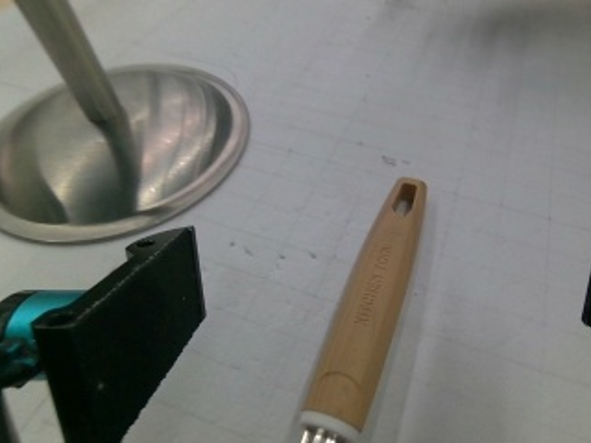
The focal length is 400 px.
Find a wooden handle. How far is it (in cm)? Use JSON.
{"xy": [348, 370], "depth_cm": 13.6}
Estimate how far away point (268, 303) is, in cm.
17.1
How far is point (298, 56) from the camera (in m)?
0.291
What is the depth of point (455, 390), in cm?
15.1
